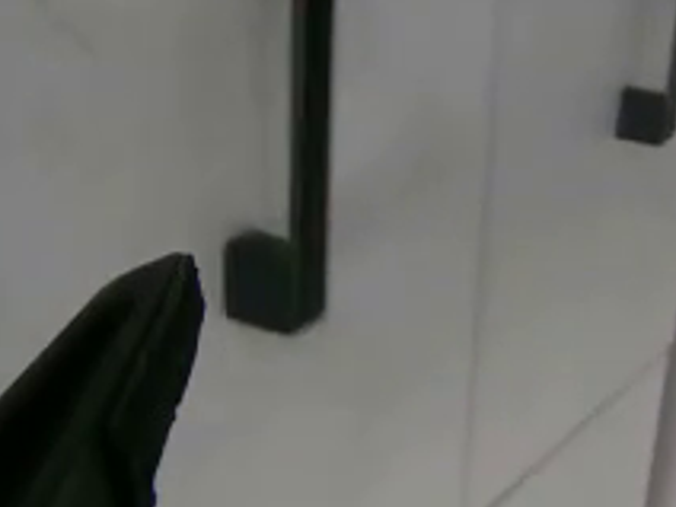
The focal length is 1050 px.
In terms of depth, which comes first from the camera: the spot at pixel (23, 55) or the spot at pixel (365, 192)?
spot at pixel (23, 55)
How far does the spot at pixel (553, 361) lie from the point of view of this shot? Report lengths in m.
0.367
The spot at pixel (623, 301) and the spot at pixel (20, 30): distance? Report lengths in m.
0.273
